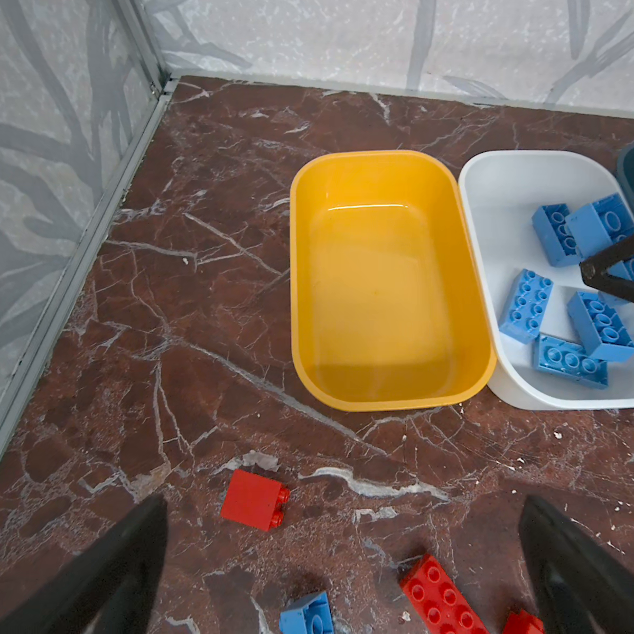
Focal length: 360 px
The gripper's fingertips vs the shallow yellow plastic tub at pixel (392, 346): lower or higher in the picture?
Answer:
Lower
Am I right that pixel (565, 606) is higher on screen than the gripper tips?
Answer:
No
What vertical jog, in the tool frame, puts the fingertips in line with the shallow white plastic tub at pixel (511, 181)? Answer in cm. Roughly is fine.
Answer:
Up by 4 centimetres
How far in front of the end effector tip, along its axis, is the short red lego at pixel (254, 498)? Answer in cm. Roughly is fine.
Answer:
12 centimetres
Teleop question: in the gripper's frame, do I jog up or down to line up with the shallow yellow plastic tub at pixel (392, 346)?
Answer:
Down
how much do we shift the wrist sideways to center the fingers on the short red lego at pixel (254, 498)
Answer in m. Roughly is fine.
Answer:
Left by 0.06 metres
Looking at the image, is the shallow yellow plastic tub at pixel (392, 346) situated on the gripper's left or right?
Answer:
Right
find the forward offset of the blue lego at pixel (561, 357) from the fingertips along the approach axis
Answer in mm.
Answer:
215 millimetres
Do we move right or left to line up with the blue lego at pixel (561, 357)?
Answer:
Right
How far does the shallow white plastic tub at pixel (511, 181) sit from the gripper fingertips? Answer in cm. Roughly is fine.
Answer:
40 centimetres
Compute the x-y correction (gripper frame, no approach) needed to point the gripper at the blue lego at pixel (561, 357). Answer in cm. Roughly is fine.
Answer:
Right by 21 centimetres, down by 9 centimetres
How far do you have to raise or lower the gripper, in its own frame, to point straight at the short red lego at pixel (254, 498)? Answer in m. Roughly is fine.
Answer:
Down by 0.15 metres
